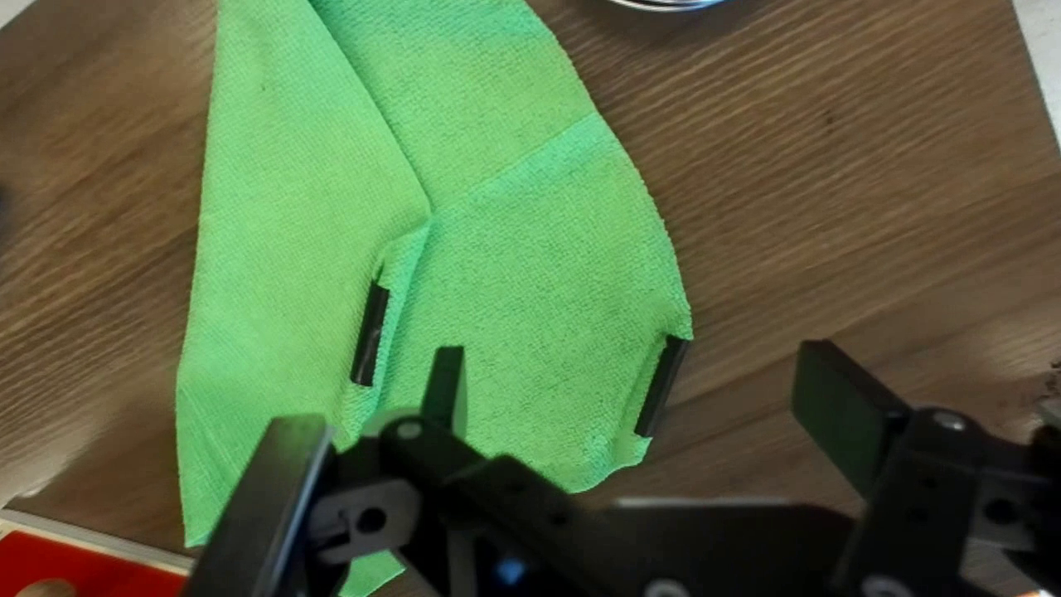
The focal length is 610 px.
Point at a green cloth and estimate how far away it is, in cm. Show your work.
Pixel: (421, 171)
Edges: (196, 272), (677, 272)
Size in the image = 677 - 196 = 481 px
True size: about 21.5 cm
Depth = focal length * true size / size in the image = 610 * 21.5 / 481 = 27.3 cm
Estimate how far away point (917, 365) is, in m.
0.277
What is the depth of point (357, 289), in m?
0.279
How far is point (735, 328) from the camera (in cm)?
27.8
